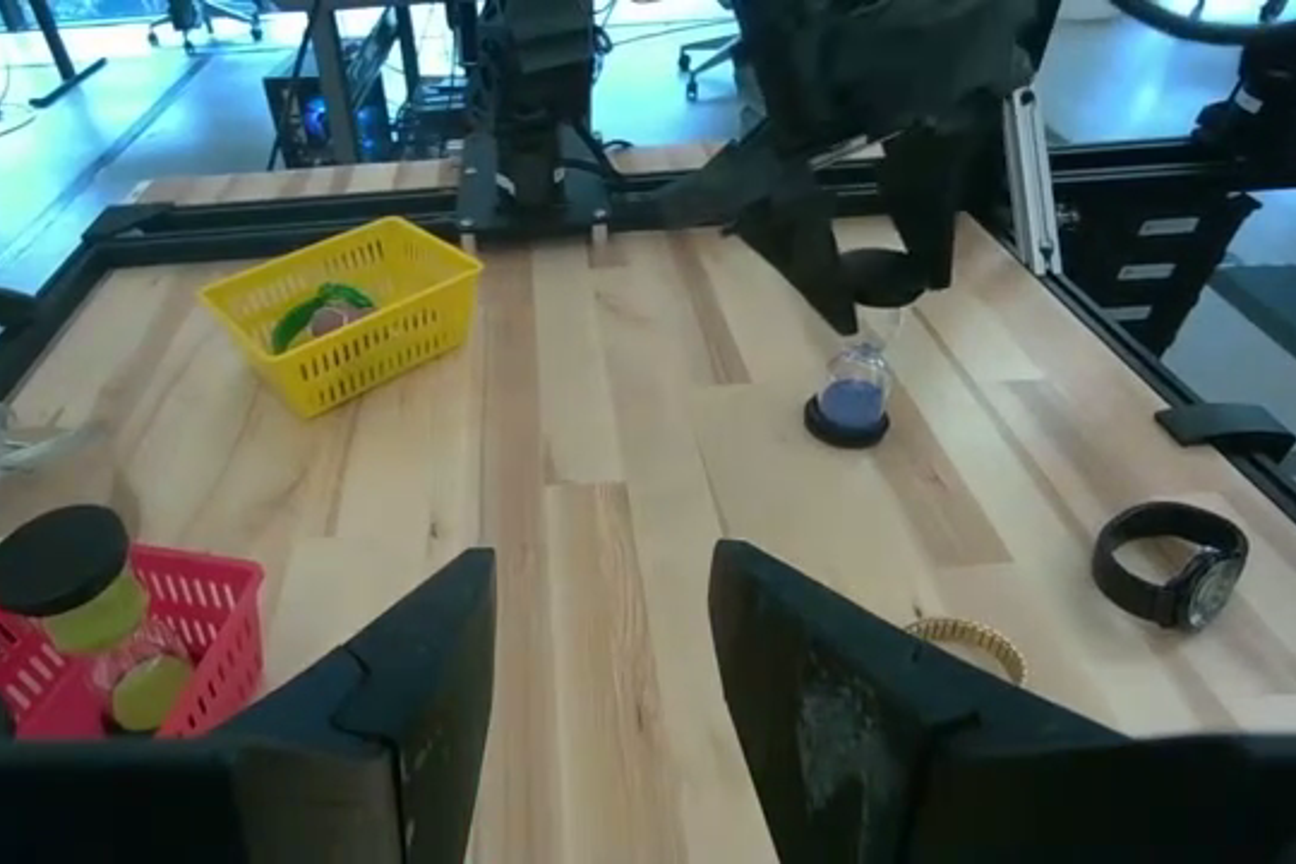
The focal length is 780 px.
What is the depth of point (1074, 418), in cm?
44.0
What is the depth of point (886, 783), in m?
0.06
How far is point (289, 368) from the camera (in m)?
0.45
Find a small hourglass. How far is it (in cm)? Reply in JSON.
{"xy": [848, 409], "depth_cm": 43.2}
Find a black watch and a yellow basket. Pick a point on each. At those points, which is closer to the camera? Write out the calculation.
Black watch: pixel (1177, 603), depth: about 32.1 cm
Yellow basket: pixel (387, 260), depth: about 56.9 cm
Compare the depths: 32.1 < 56.9
Closer to the camera: black watch
